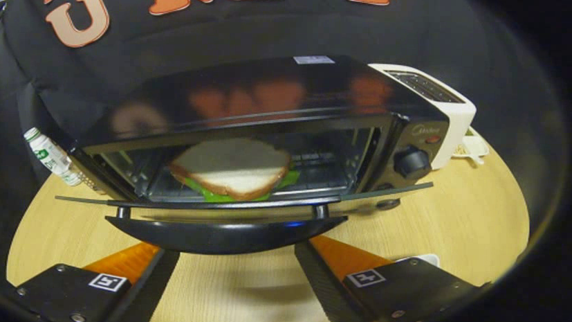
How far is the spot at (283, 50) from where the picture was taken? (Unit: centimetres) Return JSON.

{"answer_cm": 58.8}

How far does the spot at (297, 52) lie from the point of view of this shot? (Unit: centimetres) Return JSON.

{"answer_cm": 59.0}

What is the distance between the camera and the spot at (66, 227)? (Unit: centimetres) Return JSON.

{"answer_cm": 27.8}

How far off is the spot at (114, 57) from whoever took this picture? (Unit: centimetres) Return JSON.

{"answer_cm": 51.0}

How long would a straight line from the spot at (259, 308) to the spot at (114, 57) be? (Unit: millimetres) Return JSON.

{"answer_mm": 848}

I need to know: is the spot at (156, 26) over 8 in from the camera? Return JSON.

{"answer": true}

